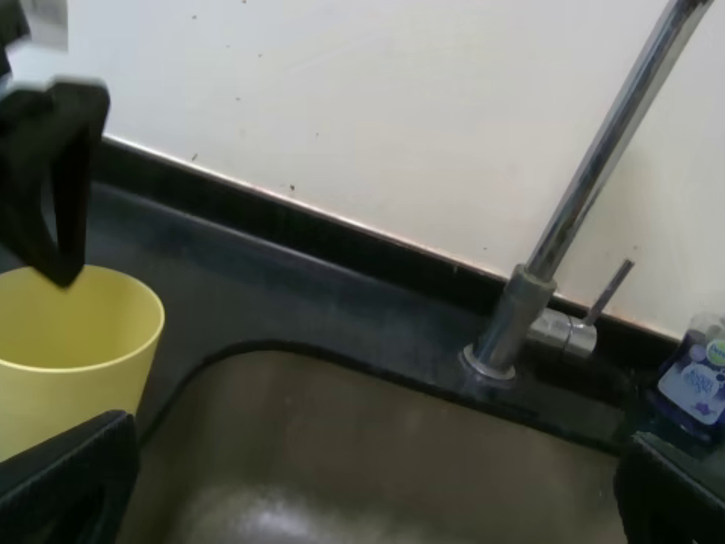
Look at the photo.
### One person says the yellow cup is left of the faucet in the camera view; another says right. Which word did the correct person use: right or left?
left

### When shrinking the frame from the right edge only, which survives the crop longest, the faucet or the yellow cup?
the yellow cup

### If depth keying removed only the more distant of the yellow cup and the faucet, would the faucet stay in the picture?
no

